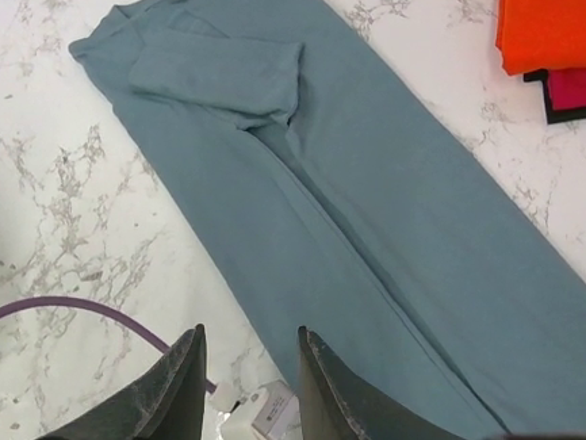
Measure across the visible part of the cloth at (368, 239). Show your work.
Actual size ~ 25.5 cm
Opposite edges: (261, 341), (464, 149)
Size in pixels = sqrt((464 - 261)**2 + (341 - 149)**2) = 279 px
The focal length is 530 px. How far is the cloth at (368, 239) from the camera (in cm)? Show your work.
Depth = focal length * actual size / size in pixels = 530 * 25.5 / 279 = 48.4 cm
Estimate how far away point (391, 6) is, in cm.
55.1
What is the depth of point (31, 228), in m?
0.600
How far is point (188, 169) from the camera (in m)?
0.549
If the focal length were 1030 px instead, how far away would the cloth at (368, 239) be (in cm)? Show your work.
Depth = focal length * actual size / size in pixels = 1030 * 25.5 / 279 = 94.1 cm
